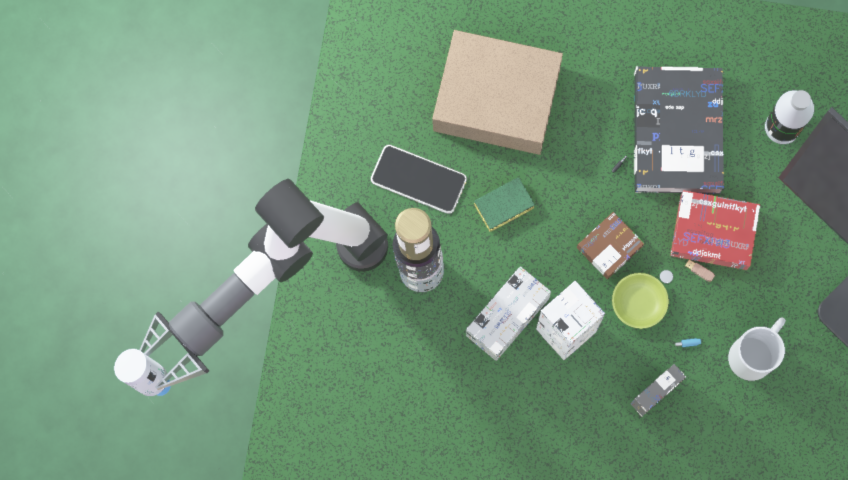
Query: How far away does the bowl seen at (640, 300) sit from the point where this was shot in meters?
Result: 2.71
Query: Taking depth into account, what's the distance between the bowl seen at (640, 300) and the point at (217, 228) in meters?
Result: 1.04
Query: How far back from the lens is the box seen at (610, 245) in meters?
Result: 2.71
Query: Distance of the plug seen at (700, 271) from the lens in meters?
Result: 2.72
Query: How far would I have to move to get from the box seen at (610, 245) to the plug seen at (700, 271) in a straight line in meters?
Result: 0.16
Query: what is distance of the point at (313, 185) to the camera
In meters, please.
Result: 2.78
Query: Along the viewing direction, how far away is the point at (557, 169) in meters?
Result: 2.77
Query: Depth-wise, the point at (217, 228) or the point at (739, 265): which comes first?
Result: point at (739, 265)
